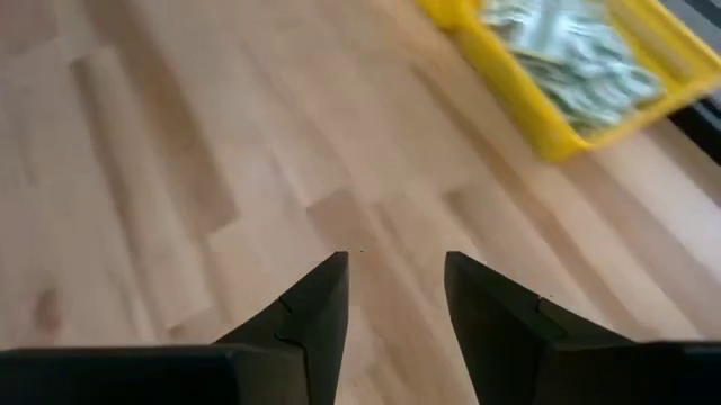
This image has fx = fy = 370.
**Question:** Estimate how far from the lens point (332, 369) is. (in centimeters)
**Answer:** 8.1 cm

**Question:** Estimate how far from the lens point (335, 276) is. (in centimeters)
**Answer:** 8.6 cm

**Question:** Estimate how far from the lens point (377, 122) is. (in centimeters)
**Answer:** 29.7 cm

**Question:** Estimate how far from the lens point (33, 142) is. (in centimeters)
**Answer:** 31.4 cm

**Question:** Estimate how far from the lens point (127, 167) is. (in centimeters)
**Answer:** 29.9 cm

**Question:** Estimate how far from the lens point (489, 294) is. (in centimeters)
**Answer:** 7.6 cm

